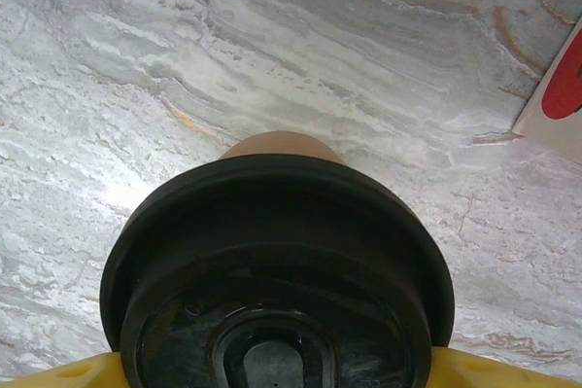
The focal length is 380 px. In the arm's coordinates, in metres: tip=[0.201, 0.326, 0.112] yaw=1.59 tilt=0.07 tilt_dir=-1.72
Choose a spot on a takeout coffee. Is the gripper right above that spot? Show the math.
Takeout coffee: at (276, 313)
Spot straight below the gripper: (276, 368)
Offset right in the image ≈ 0.001 m
Offset up in the image ≈ 0.023 m
Image right, in the arm's axes = (cos(yaw), sin(yaw)) = (cos(1.59), sin(1.59)) = (-0.019, 1.000)
Image up, in the arm's axes = (-sin(yaw), cos(yaw)) = (-1.000, -0.019)
Move = offset right × image right + offset up × image up = 0.001 × (-0.019, 1.000) + 0.023 × (-1.000, -0.019) = (-0.023, 0.001) m
Goal = tip + move = (0.201, 0.326) + (-0.023, 0.001) = (0.178, 0.327) m
Distance to move = √((-0.023)² + 0.001²) = 0.023 m
Lined up (within 0.02 m)? 0.023 ≥ 0.02, so no
